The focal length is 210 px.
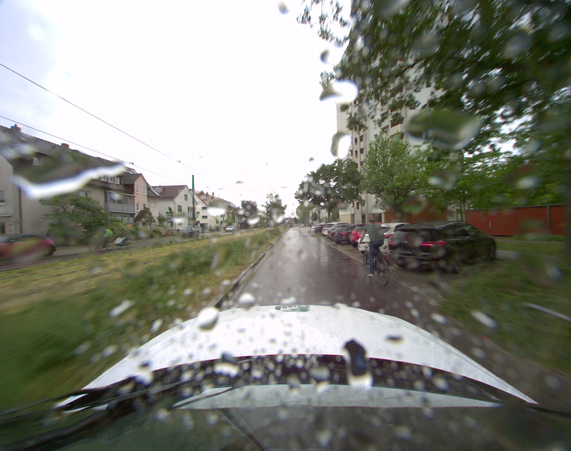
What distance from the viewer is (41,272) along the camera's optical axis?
26.4 feet

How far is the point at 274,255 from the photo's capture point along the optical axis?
35.1 ft

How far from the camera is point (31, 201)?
19975mm

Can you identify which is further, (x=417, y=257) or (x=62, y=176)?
(x=62, y=176)

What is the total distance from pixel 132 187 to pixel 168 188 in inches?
672

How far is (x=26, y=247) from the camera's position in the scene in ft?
40.0

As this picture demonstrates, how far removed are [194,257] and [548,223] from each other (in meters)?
22.7

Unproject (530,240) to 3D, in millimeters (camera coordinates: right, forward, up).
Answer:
(15521, 13775, -1011)

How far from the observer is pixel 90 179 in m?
26.1

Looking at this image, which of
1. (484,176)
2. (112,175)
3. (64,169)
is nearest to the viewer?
(484,176)

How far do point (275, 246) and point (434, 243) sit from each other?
10.6 meters

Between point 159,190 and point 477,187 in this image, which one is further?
point 159,190

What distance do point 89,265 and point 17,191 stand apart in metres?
18.9

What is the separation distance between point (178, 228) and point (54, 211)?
85.3 ft

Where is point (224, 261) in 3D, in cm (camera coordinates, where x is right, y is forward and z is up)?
(-238, 781, -133)

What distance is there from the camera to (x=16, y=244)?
11.8 meters

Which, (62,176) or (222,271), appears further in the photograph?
(62,176)

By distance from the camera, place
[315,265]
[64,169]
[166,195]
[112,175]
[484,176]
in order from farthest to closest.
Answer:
[166,195], [112,175], [64,169], [484,176], [315,265]

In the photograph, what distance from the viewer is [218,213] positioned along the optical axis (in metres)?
68.8

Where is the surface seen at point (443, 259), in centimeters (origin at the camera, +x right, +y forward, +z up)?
(423, 585, -95)

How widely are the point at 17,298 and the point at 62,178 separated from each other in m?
25.4

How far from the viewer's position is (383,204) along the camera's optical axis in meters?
22.9

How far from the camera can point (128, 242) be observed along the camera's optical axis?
57.4ft
